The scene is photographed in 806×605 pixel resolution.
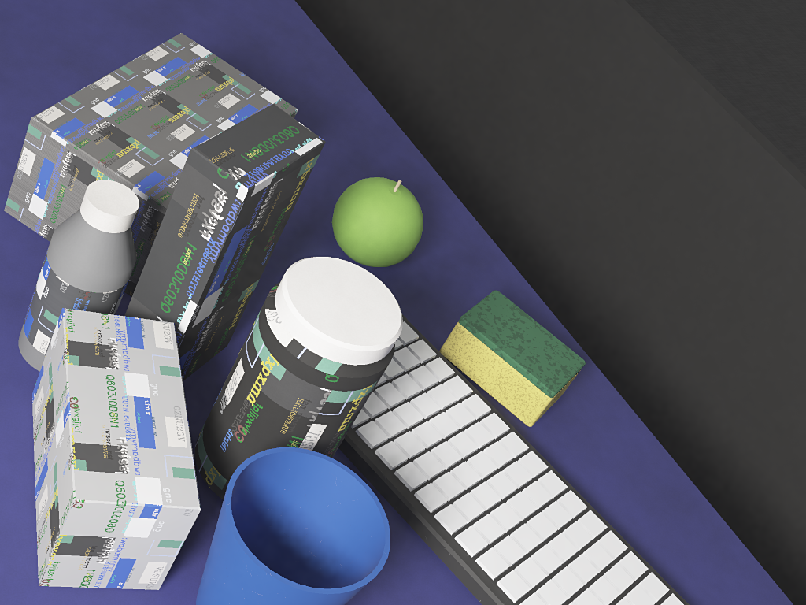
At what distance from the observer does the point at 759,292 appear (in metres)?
1.153

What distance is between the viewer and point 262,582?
60.6 centimetres

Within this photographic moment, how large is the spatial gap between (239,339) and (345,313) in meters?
0.194

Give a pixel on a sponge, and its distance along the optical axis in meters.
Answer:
(512, 357), 0.889 meters

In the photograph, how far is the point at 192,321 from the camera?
72.4 cm

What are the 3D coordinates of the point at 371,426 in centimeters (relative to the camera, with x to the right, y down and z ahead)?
(-2.0, 8.1, 81.1)

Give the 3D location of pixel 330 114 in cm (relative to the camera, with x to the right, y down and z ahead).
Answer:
(-6.4, -16.7, 109.5)

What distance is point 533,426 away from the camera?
90.7 centimetres

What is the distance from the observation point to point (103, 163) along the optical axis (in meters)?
0.782

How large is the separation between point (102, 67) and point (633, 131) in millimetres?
529

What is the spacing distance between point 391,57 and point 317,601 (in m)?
0.978

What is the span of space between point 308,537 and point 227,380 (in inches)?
3.98

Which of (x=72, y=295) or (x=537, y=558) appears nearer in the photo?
(x=72, y=295)

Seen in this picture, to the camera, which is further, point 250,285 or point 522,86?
point 522,86

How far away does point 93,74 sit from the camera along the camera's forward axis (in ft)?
3.243

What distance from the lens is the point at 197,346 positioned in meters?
0.769

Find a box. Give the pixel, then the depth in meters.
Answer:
(111, 454), 0.630 meters

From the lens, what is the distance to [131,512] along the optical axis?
0.618 meters

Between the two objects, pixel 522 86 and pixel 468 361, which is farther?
pixel 522 86
